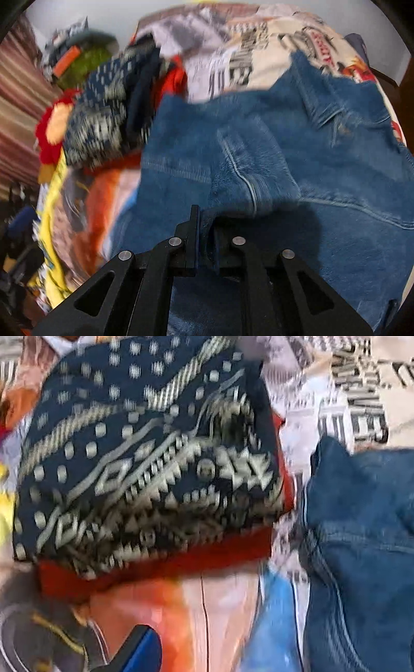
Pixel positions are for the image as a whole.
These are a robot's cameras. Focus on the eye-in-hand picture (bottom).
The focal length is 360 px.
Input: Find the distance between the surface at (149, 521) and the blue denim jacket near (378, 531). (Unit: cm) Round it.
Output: 17 cm
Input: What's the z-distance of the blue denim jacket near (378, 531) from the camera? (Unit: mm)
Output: 240 mm
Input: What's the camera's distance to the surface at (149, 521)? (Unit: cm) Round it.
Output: 25 cm
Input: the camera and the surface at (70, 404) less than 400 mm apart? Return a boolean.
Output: true
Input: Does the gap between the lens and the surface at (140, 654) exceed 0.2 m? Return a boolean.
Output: false
